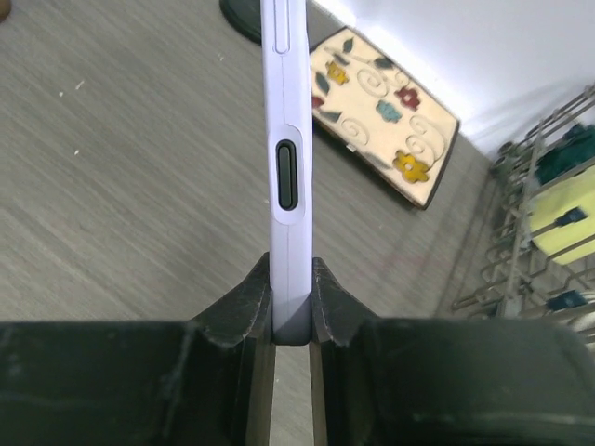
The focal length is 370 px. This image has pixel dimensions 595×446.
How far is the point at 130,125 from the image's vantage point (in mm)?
292

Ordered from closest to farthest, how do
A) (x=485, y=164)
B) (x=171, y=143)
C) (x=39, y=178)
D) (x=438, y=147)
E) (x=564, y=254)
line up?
(x=39, y=178) → (x=171, y=143) → (x=564, y=254) → (x=438, y=147) → (x=485, y=164)

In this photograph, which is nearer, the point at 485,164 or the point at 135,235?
the point at 135,235

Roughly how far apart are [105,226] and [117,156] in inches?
2.35

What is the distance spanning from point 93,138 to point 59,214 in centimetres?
6.8

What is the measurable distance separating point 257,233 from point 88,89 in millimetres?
179

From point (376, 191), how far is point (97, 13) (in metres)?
0.317

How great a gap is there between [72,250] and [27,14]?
0.710 ft

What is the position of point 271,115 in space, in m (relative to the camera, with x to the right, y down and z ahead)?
(-0.007, -0.028, 0.096)

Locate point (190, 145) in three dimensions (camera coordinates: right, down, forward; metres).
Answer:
(-0.092, -0.066, 0.309)

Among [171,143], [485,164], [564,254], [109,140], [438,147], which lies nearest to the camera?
[109,140]

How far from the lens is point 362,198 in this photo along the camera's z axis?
373 millimetres

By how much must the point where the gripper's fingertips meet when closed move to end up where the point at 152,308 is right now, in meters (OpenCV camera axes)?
(-0.093, 0.038, 0.087)

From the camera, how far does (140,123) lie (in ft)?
0.976

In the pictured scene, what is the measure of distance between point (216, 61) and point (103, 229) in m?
0.217

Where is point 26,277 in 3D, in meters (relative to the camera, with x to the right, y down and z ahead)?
(-0.161, 0.032, 0.213)

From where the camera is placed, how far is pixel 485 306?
287 mm

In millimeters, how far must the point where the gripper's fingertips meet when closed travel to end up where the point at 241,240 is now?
146

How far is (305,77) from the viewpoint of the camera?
96mm

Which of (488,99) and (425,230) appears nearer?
(425,230)

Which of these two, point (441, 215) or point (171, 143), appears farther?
point (441, 215)

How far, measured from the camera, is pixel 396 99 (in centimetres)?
47.4

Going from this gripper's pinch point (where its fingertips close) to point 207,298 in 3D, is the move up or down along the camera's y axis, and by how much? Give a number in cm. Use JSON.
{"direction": "down", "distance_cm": 3.5}

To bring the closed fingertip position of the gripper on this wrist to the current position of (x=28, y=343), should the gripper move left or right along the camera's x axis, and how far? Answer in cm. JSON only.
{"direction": "left", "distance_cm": 2.2}

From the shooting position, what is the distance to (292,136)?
0.316ft

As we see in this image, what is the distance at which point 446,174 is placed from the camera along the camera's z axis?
1.530ft

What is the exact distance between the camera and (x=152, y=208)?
0.880 feet
